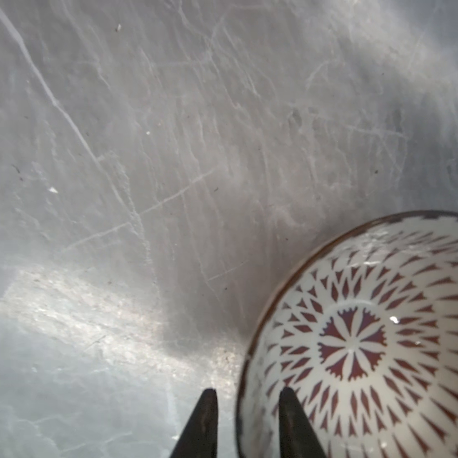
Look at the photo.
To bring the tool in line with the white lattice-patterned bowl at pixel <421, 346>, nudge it right.
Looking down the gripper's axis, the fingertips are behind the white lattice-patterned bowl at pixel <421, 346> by 2.8 cm.
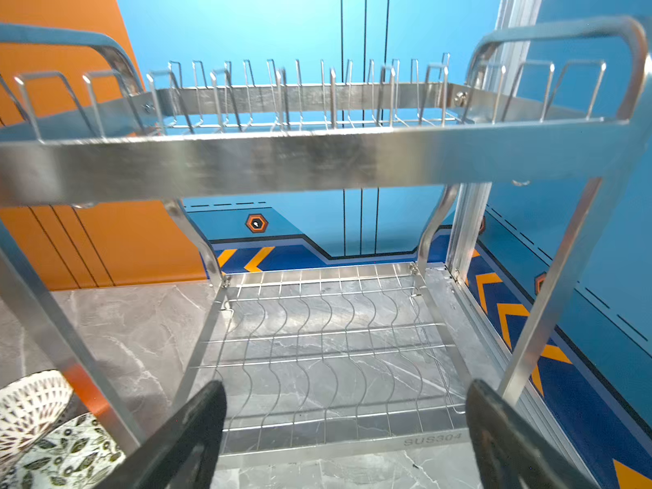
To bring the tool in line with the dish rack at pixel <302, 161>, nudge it left.
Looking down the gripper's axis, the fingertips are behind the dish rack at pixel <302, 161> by 8.7 cm.
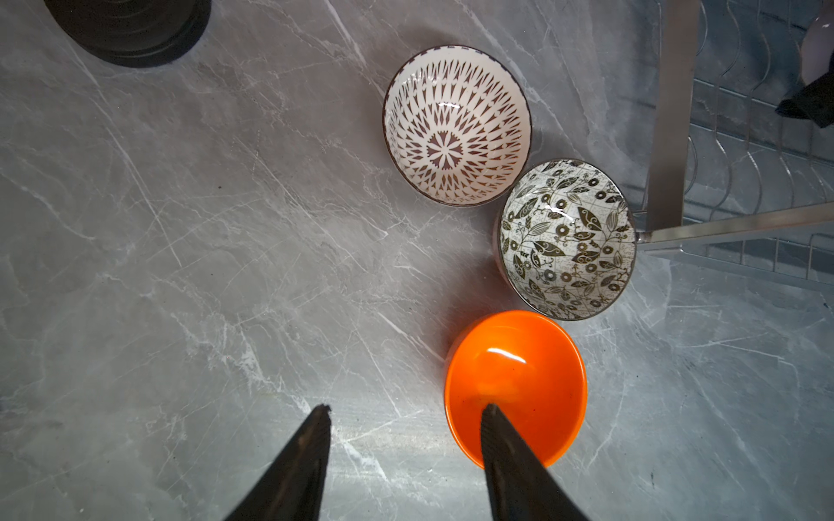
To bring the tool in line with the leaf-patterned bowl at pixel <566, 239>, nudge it right.
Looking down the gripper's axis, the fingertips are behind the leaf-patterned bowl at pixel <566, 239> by 18.5 cm.
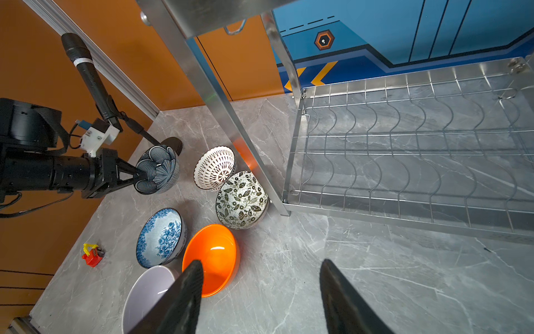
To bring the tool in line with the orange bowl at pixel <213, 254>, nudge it left.
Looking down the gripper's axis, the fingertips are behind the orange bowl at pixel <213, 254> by 19.5 cm.
